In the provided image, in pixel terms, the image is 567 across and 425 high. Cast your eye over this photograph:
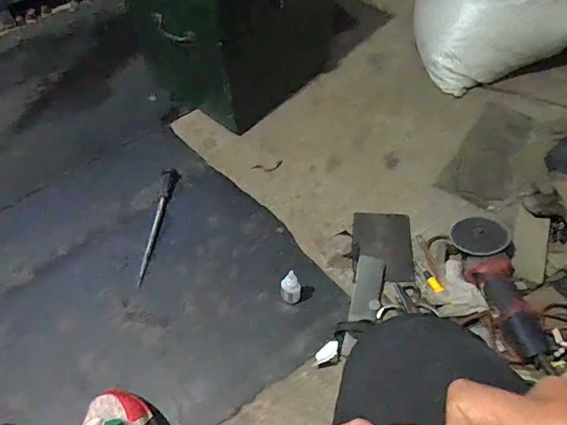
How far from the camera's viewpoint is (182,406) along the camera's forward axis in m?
0.68

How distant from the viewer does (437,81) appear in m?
1.03

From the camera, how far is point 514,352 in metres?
0.67

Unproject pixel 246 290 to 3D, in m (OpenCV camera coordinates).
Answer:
(-0.065, 0.138, 0.781)

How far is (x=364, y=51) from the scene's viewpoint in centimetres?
110.2

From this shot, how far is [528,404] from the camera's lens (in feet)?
0.70

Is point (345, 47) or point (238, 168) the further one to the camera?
point (345, 47)

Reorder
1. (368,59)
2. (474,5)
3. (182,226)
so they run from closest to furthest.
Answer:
(182,226)
(474,5)
(368,59)

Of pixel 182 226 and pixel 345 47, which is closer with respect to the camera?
pixel 182 226

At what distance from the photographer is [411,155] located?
0.95 meters

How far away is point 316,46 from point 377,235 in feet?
1.61

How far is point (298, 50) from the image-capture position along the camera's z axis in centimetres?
101.7

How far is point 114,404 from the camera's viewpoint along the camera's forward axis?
24.36 inches

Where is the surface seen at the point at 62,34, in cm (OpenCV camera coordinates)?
(-53.0, -42.6, 106.4)

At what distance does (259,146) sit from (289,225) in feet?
0.65

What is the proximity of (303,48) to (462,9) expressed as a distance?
34.6 cm

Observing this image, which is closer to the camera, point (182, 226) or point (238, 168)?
point (182, 226)

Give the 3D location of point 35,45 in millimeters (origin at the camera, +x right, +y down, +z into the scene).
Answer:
(-584, -394, 1048)

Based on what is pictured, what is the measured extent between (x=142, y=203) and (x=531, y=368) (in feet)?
2.38

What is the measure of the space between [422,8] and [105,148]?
0.78m

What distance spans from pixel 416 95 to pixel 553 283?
1.589 feet

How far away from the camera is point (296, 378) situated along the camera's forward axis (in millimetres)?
718

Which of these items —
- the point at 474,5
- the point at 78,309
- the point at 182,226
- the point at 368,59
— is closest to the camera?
the point at 78,309
